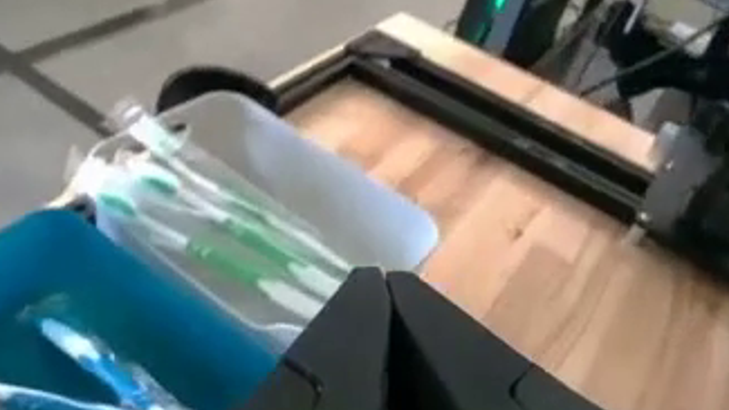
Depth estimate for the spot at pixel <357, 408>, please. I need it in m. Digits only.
0.066
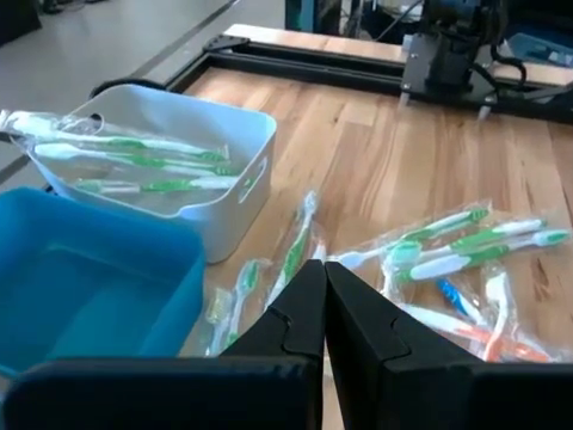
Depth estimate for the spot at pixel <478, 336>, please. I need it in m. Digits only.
0.281
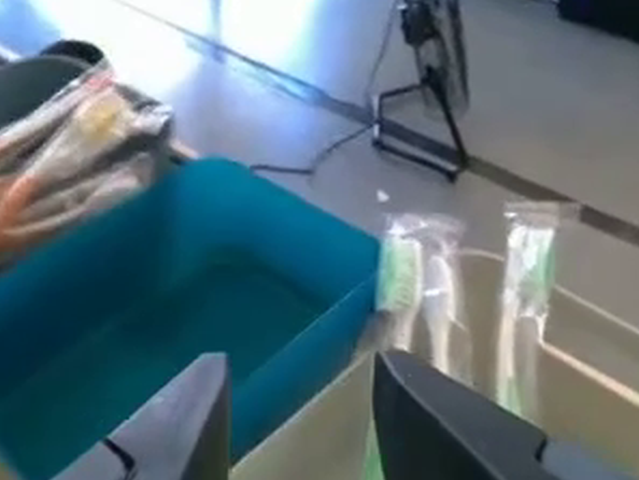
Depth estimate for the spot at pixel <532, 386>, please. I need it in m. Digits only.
0.255
